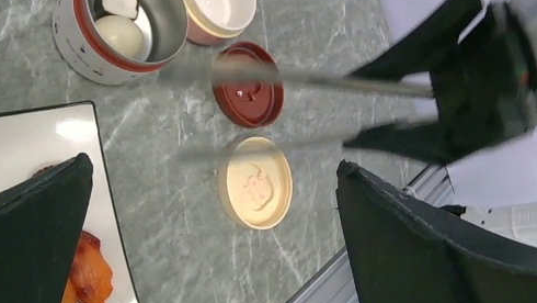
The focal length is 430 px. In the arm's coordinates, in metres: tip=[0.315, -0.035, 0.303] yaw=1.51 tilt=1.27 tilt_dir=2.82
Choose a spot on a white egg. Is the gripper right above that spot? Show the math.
White egg: at (120, 32)
Going straight down, the gripper lands at: (3, 212)
Error right in the image ≈ 0.063 m
Error up in the image ≈ 0.168 m
Image right, in the arm's axes = (cos(yaw), sin(yaw)) = (cos(1.51), sin(1.51)) = (0.061, 0.998)
Image up, in the arm's axes = (-sin(yaw), cos(yaw)) = (-0.998, 0.061)
Move = error right × image right + error up × image up = 0.063 × (0.061, 0.998) + 0.168 × (-0.998, 0.061) = (-0.164, 0.073) m
Goal = tip + move = (0.315, -0.035) + (-0.164, 0.073) = (0.151, 0.038) m
Length of the move = √((-0.164)² + 0.073²) = 0.180 m
Lined up (within 0.02 m)? 0.180 ≥ 0.02, so no
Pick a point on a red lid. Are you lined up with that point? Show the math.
Red lid: at (251, 104)
Going straight down, the gripper lands at: (3, 212)
Error right in the image ≈ 0.280 m
Error up in the image ≈ 0.157 m
Image right, in the arm's axes = (cos(yaw), sin(yaw)) = (cos(1.51), sin(1.51)) = (0.061, 0.998)
Image up, in the arm's axes = (-sin(yaw), cos(yaw)) = (-0.998, 0.061)
Move = error right × image right + error up × image up = 0.280 × (0.061, 0.998) + 0.157 × (-0.998, 0.061) = (-0.140, 0.289) m
Goal = tip + move = (0.315, -0.035) + (-0.140, 0.289) = (0.175, 0.254) m
Length of the move = √((-0.140)² + 0.289²) = 0.321 m
Lined up (within 0.02 m)? 0.321 ≥ 0.02, so no
